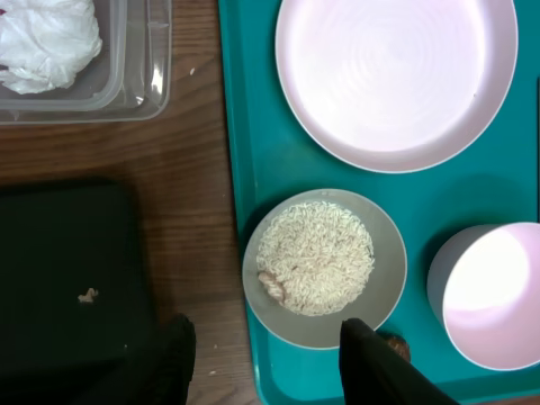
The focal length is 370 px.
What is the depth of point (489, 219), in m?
0.318
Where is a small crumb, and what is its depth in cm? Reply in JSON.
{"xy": [86, 298], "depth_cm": 29.5}
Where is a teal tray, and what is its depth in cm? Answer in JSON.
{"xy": [478, 190], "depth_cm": 31.3}
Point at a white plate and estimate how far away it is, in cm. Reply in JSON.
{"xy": [396, 66], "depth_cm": 29.0}
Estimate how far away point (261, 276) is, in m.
0.291
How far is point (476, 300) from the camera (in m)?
0.325
